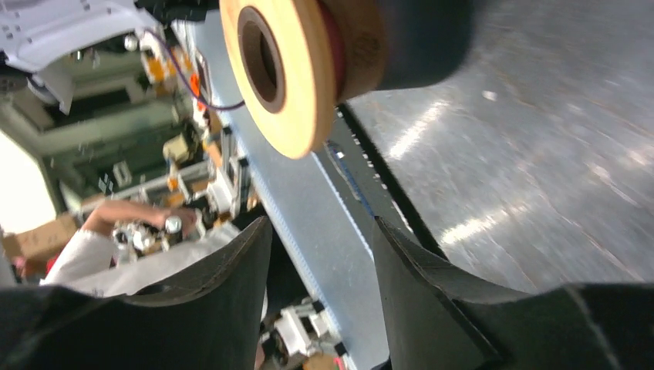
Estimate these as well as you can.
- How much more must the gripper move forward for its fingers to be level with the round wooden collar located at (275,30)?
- Approximately 0.08m.
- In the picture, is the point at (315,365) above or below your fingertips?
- In the picture, the point at (315,365) is below the fingertips.
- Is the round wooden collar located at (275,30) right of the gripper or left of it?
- Pretty sure it's left.
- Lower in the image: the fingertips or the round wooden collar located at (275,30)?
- The fingertips are lower in the image.
